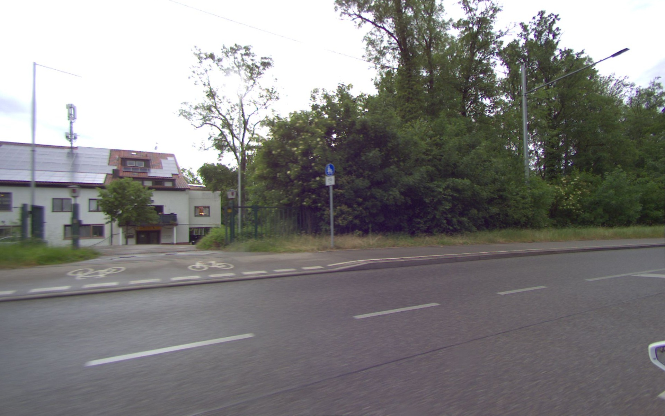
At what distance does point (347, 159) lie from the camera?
15070 mm

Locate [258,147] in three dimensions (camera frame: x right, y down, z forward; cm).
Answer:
(-342, -271, 1529)

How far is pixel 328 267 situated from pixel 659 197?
3215 cm

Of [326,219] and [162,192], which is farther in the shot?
[162,192]

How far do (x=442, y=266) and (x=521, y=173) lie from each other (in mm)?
14532

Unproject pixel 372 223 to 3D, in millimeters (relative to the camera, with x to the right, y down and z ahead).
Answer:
(1699, 570, 15438)

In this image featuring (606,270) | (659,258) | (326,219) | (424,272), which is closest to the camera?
(424,272)

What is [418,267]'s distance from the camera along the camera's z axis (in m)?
8.43

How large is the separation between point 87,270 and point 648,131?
184 feet

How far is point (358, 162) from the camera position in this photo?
49.8ft

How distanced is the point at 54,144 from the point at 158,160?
1390 cm

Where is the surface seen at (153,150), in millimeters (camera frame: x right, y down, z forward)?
(-30523, -9662, 57402)

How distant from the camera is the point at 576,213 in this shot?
26.4 m

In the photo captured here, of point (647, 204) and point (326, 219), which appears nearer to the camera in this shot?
point (326, 219)

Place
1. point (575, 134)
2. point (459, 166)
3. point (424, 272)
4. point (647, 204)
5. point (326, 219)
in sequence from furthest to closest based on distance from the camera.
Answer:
point (575, 134) > point (647, 204) > point (459, 166) > point (326, 219) > point (424, 272)

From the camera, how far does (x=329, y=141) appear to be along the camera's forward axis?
15.8 metres

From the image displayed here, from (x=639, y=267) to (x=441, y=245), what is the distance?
5427 mm

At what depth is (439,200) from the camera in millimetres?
16722

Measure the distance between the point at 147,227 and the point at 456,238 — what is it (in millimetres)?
38582

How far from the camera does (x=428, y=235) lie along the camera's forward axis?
1465cm

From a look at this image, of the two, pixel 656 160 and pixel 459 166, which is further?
pixel 656 160

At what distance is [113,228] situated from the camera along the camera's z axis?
39550 mm

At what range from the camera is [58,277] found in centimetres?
645
